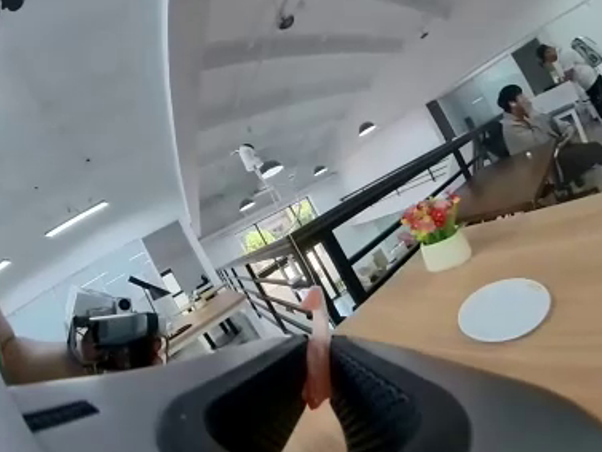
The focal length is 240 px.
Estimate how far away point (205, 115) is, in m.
4.06
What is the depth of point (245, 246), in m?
7.17
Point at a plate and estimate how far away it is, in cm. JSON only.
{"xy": [503, 310], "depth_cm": 33.1}
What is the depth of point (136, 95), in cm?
263.6
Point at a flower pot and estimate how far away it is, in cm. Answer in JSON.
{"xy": [446, 253], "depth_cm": 56.7}
